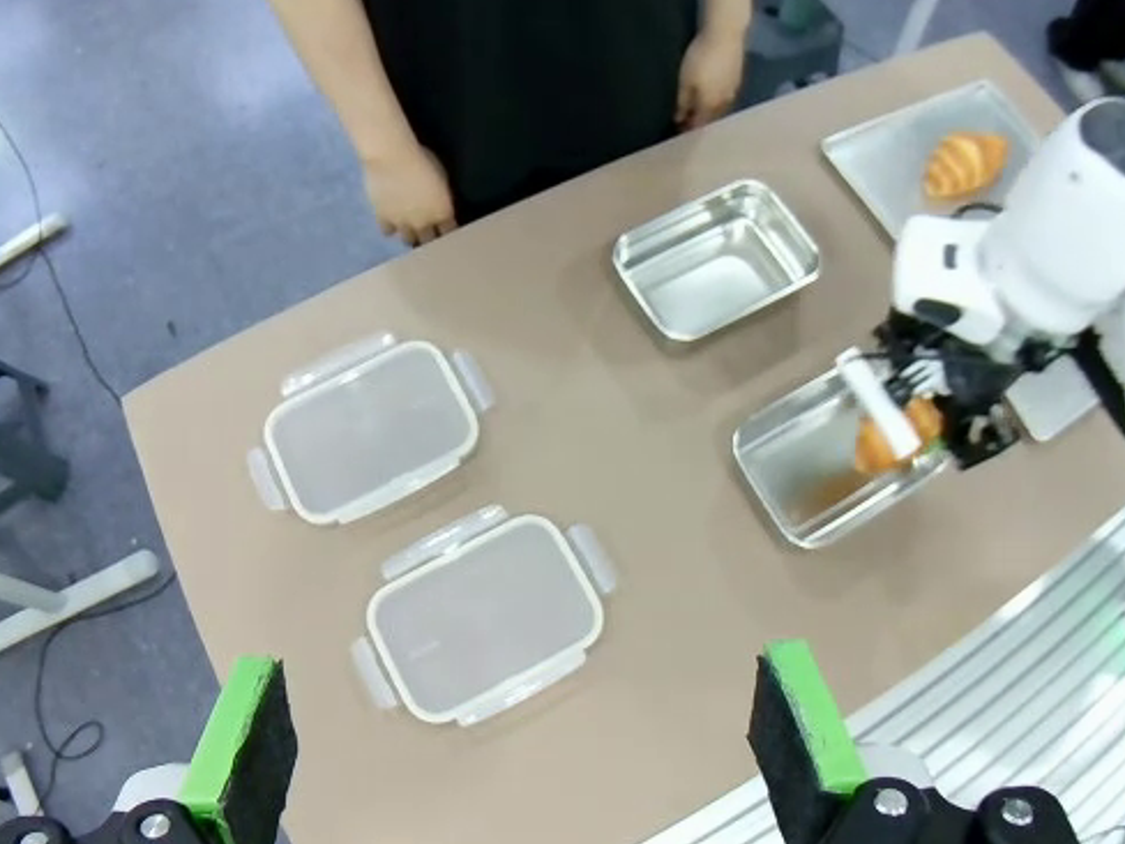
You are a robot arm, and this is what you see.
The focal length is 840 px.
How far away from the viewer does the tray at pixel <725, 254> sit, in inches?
about 32.6 inches

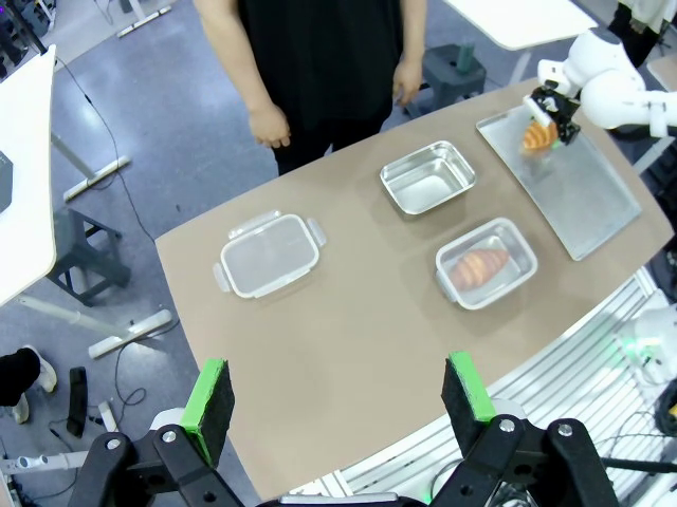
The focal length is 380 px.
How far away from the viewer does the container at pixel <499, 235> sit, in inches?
about 29.3 inches

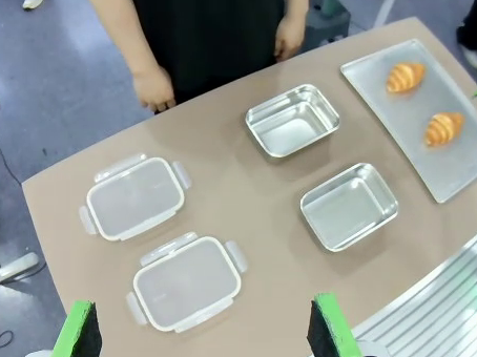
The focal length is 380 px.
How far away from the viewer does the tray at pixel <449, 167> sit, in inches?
about 30.4 inches

